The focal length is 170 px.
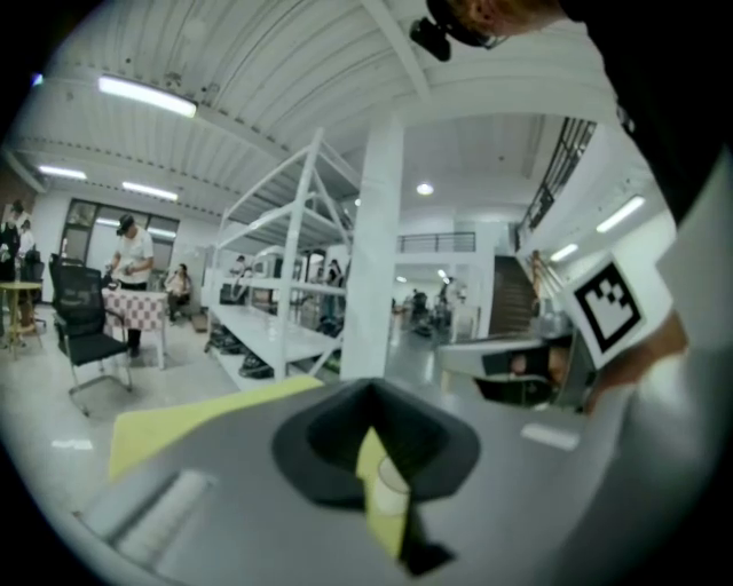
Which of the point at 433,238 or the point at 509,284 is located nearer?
the point at 509,284

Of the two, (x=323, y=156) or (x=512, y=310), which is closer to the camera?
(x=323, y=156)

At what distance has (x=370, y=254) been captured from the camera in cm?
105.8

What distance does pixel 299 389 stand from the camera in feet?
1.64

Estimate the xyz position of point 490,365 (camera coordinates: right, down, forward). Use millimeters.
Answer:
(101, 60, 117)

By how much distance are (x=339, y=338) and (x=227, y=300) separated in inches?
166.38

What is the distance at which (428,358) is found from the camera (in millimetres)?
2113

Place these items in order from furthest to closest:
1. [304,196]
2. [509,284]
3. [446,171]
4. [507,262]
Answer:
[446,171]
[507,262]
[509,284]
[304,196]

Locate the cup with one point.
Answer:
(392, 478)

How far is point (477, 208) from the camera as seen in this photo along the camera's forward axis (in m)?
5.50

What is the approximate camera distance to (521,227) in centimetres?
446.3

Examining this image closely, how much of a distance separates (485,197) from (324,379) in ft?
23.62

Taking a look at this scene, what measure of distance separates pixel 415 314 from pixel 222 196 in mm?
6275

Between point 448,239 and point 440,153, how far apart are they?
301.2 cm

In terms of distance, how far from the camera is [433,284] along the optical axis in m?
6.20

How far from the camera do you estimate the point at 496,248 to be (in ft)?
17.13

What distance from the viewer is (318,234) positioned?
1243 mm

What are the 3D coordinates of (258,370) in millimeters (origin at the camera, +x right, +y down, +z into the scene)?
(-884, 635, 1202)
